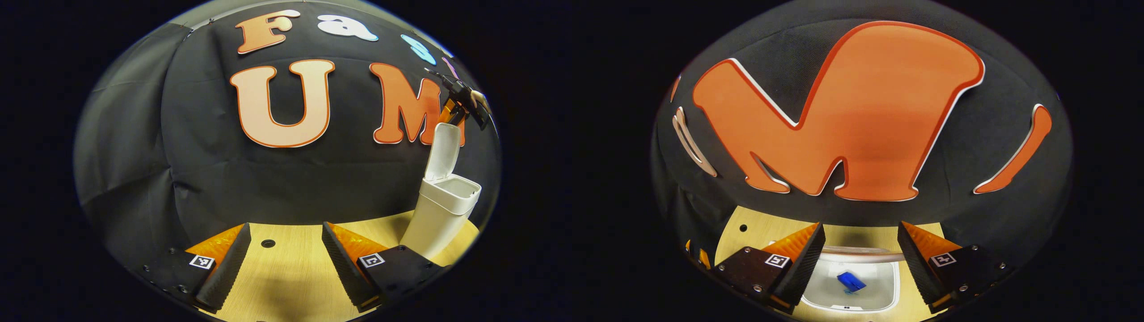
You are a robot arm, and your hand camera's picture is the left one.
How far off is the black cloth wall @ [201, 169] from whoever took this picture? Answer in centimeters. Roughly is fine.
42 cm
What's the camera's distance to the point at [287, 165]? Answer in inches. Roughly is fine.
18 in
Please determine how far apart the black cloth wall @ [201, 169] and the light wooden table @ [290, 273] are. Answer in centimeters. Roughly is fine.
48 cm
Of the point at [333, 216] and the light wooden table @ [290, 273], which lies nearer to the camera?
the light wooden table @ [290, 273]
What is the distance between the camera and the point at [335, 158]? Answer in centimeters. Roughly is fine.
42 cm
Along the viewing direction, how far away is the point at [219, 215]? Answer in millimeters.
472 mm
